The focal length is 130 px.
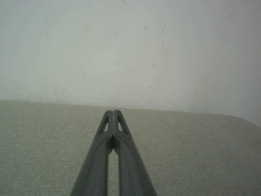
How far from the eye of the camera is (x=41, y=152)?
0.220 m

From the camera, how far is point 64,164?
208mm

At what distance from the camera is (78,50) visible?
0.451m

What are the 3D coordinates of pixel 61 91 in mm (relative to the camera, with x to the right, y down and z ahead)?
(-280, -26, 511)

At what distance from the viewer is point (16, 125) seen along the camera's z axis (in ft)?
0.877

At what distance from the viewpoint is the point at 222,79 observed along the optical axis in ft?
2.058

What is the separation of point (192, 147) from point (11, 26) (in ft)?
2.074

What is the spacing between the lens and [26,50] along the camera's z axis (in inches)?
16.35

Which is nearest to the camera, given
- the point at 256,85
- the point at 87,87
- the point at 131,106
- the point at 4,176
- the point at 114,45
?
the point at 4,176

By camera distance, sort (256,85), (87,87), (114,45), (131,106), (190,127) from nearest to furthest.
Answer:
(190,127) < (114,45) < (87,87) < (131,106) < (256,85)

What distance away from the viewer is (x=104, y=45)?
0.460 m

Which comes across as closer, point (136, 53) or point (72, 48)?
point (72, 48)

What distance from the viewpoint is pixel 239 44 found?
0.559 metres

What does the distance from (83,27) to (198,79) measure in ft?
1.672

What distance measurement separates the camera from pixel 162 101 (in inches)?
24.51

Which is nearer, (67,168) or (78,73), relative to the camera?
(67,168)

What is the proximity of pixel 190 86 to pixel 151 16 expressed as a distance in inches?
13.39

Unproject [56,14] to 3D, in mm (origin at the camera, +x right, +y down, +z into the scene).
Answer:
(-233, -267, 386)

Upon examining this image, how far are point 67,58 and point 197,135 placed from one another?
0.480 meters

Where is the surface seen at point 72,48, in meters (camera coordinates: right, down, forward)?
(-0.207, -0.175, 0.443)

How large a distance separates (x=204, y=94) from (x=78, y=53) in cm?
57.8

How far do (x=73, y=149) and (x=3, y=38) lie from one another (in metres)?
0.460

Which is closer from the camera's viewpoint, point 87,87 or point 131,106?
point 87,87
